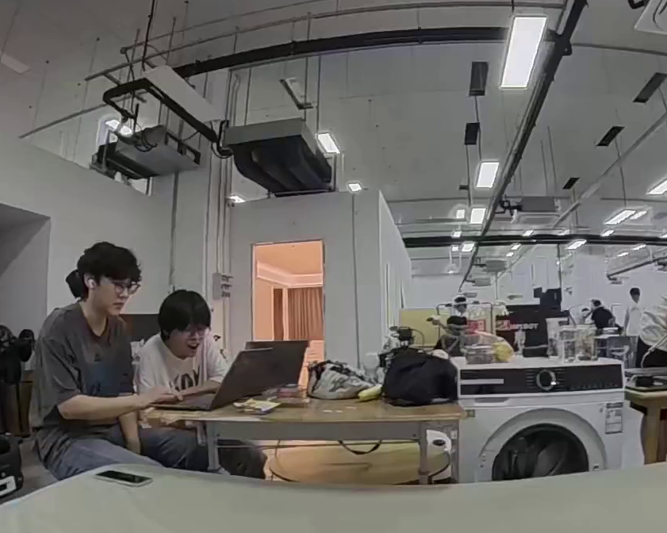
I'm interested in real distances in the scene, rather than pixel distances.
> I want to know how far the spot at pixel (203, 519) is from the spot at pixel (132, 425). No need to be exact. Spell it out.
Eighty-two centimetres.
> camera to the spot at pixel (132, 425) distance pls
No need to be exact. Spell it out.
One hundred fifty-one centimetres.
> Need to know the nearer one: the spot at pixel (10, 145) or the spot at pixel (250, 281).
The spot at pixel (10, 145).
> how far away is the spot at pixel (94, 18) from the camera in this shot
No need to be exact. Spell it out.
Five hundred twenty-one centimetres.
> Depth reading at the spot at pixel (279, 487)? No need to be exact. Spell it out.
One hundred eight centimetres.
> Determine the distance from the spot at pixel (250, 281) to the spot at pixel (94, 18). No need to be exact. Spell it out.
Four hundred fifty-four centimetres.
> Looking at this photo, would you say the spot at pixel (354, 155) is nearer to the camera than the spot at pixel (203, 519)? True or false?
False.
